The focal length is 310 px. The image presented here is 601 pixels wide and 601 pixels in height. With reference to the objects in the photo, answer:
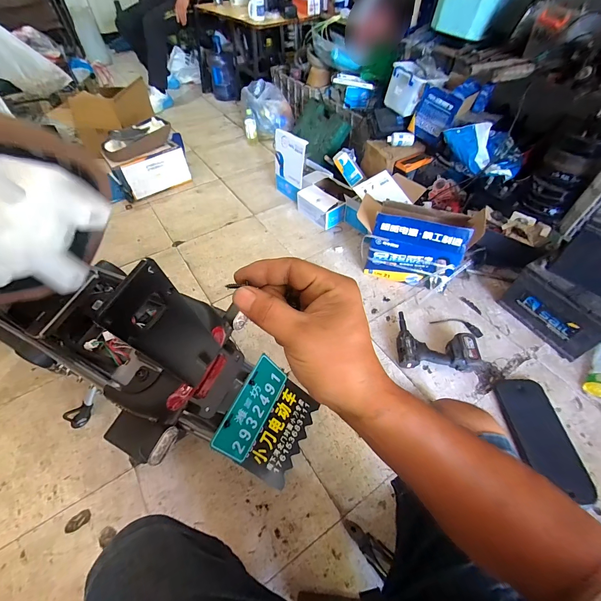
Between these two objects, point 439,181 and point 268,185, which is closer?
point 439,181

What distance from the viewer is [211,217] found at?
157.1 cm

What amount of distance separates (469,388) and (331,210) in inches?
35.46

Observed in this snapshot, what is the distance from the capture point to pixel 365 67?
160.9cm

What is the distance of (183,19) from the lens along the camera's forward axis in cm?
213.2

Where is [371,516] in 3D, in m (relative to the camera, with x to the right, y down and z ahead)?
(0.176, 0.538, 0.771)

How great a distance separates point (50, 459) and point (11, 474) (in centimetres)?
9.1

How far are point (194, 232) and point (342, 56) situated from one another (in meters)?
1.183

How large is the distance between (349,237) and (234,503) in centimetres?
109.8

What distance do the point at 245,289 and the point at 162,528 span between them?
0.362 metres

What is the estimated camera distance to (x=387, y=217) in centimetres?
105.1

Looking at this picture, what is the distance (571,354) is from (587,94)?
2.826 ft

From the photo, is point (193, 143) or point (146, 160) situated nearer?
point (146, 160)

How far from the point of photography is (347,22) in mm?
1731

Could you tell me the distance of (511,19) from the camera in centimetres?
128.7

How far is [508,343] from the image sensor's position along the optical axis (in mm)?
1091

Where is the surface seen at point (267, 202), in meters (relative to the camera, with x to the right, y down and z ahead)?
(-0.167, -0.494, 1.569)

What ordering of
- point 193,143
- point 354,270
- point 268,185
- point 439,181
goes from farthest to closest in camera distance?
1. point 193,143
2. point 268,185
3. point 439,181
4. point 354,270

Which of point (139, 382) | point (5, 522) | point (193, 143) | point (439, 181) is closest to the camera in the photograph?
point (139, 382)

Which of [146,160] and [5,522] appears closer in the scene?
[5,522]

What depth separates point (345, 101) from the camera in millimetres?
1699

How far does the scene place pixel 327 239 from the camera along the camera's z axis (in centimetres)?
142.7

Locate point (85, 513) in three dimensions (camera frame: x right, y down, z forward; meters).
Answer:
(-0.543, 0.538, 0.784)
